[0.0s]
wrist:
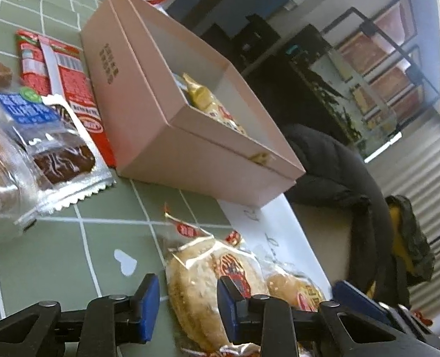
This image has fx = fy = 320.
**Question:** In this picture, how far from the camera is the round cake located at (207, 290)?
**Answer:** Approximately 151 millimetres

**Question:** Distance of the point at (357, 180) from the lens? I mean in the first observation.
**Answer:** Approximately 695 millimetres

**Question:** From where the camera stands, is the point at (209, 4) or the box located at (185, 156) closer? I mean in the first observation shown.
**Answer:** The box located at (185, 156)

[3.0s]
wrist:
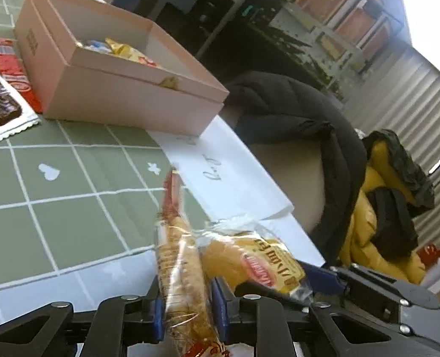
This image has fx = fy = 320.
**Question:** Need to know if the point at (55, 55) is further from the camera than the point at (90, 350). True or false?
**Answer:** True

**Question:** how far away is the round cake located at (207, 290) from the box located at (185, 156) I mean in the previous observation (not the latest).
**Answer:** Approximately 99 millimetres

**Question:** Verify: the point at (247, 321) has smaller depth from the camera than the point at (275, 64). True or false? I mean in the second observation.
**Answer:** True

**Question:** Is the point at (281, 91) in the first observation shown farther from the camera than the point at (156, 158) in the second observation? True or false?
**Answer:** True

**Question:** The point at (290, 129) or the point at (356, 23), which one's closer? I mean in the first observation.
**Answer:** The point at (290, 129)

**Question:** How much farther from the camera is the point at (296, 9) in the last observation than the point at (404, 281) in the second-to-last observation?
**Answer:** 420 millimetres

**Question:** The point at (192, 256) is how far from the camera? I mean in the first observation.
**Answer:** Approximately 163 millimetres

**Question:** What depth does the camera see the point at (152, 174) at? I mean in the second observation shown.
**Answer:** Approximately 267 millimetres

